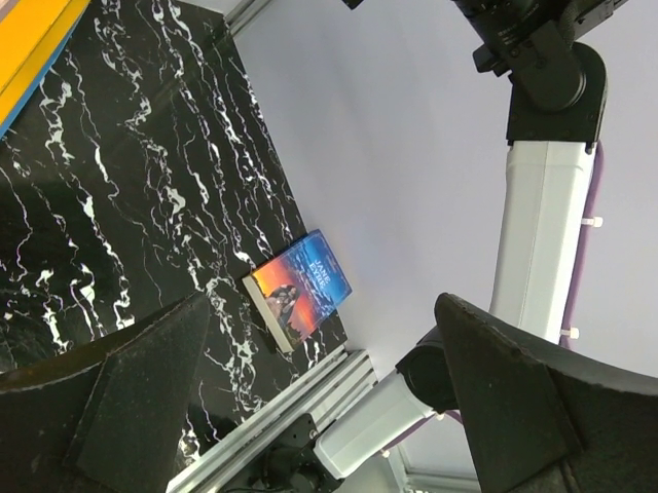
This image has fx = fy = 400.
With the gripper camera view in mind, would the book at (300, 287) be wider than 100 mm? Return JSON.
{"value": true}
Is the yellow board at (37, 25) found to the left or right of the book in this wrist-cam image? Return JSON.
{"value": "left"}
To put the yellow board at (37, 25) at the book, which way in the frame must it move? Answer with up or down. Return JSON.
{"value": "down"}
